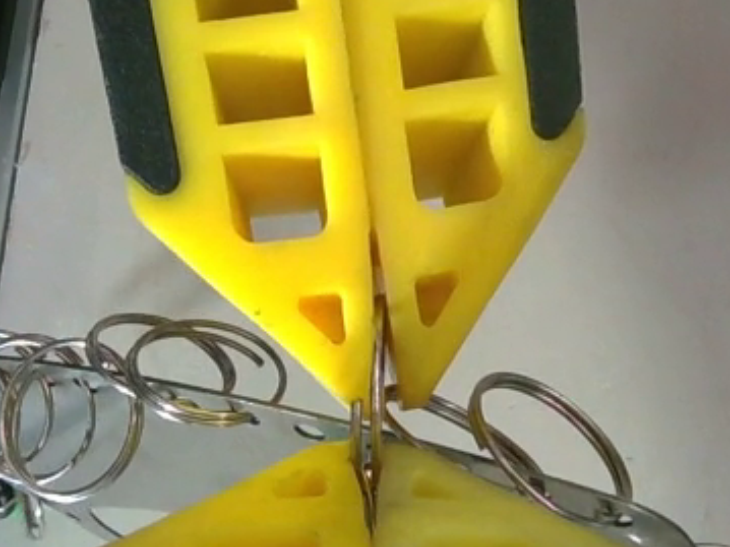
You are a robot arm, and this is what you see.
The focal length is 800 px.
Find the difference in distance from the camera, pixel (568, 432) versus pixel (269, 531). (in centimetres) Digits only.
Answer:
21.8
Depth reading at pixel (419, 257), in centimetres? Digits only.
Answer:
9.0
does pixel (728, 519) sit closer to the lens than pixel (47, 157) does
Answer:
Yes
